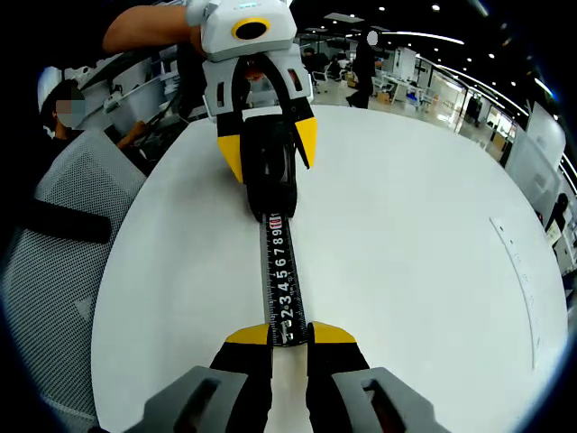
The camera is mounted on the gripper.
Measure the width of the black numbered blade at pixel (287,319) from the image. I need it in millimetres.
roughly 22 mm

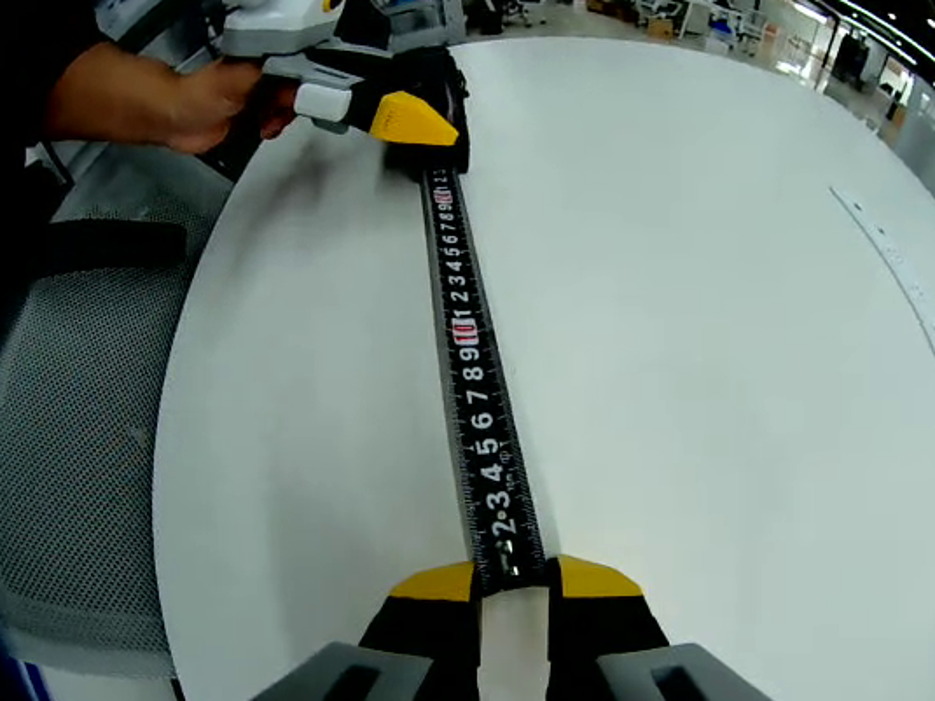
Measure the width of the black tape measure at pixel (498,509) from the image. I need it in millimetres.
roughly 21 mm

